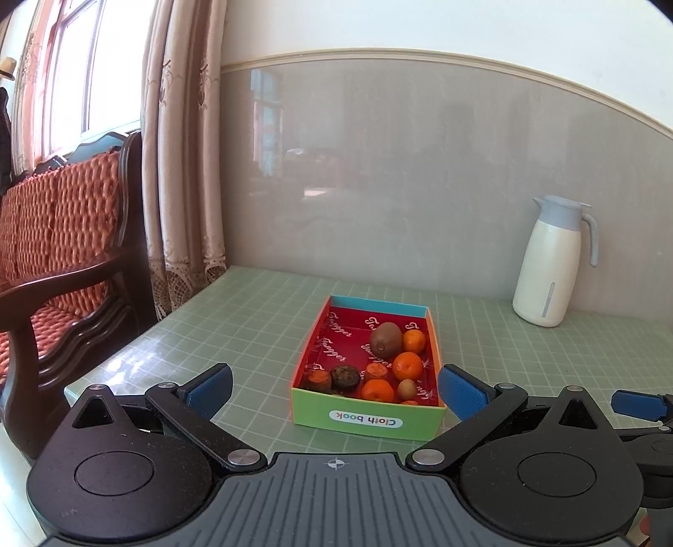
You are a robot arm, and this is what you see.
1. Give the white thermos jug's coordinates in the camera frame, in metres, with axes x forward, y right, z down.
(0.499, 0.409, -0.049)
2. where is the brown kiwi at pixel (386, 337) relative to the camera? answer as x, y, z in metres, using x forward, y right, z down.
(0.430, 0.070, 0.064)
